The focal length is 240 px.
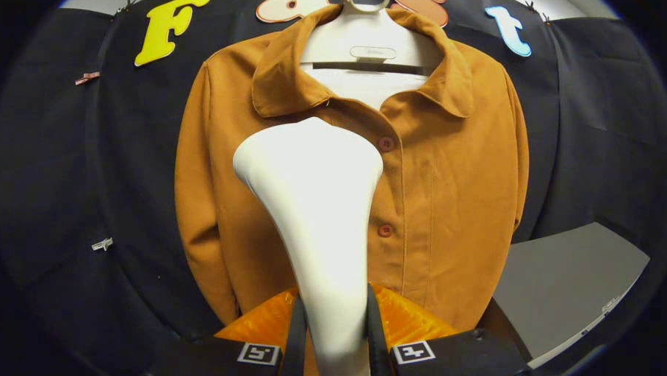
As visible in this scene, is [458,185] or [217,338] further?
[458,185]

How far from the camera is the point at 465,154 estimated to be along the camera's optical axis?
0.761 feet

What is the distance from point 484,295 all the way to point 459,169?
219 millimetres

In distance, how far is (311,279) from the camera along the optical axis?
0.112 metres

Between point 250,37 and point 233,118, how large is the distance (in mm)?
527

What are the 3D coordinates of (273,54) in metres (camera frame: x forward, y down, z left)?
(0.193, -0.147, 0.058)

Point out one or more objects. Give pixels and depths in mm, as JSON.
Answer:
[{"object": "orange shirt", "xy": [449, 188], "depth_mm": 238}]

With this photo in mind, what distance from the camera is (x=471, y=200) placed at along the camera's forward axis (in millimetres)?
242

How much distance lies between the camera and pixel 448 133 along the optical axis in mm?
226

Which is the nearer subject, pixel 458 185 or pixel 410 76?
pixel 410 76

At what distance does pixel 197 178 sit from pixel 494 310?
453mm

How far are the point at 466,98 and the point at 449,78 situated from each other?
33mm

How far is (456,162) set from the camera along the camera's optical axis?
0.765 ft

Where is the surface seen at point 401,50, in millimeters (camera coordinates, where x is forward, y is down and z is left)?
(214, -171, -73)

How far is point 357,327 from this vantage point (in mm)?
105

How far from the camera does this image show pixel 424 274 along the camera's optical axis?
0.258 meters

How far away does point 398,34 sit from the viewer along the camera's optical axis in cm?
21.6

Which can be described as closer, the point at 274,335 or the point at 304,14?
the point at 274,335
